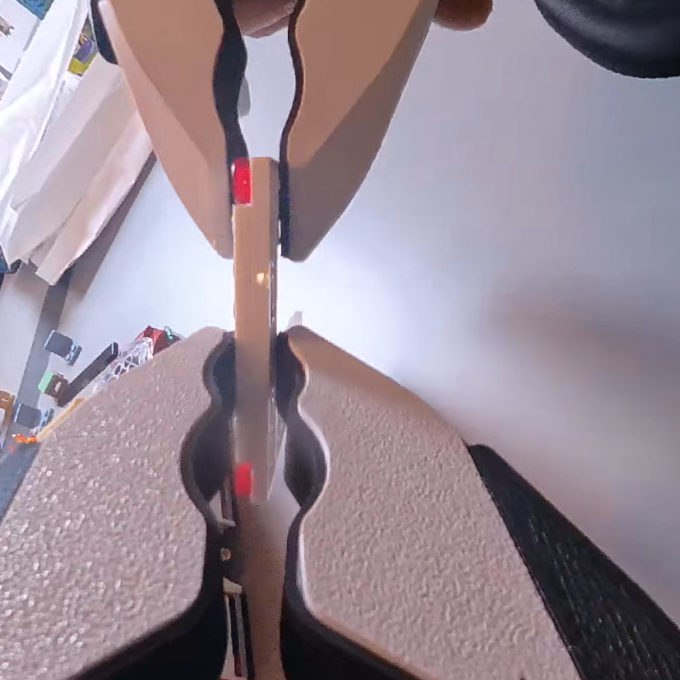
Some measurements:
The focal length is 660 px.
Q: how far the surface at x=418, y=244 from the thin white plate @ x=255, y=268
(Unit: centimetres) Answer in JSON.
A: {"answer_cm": 17.0}
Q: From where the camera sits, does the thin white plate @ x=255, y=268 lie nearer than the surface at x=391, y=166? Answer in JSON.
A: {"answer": true}
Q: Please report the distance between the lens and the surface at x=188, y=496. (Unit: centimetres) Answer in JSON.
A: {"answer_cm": 8.3}
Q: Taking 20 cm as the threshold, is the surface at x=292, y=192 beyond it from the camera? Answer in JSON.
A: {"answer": false}
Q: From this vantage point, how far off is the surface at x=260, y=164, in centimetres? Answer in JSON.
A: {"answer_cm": 12.1}
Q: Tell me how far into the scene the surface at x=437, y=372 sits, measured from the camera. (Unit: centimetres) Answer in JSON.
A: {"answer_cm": 24.5}
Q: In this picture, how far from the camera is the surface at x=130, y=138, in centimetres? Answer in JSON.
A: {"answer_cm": 52.1}
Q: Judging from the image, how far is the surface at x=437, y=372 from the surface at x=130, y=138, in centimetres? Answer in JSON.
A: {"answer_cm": 38.3}
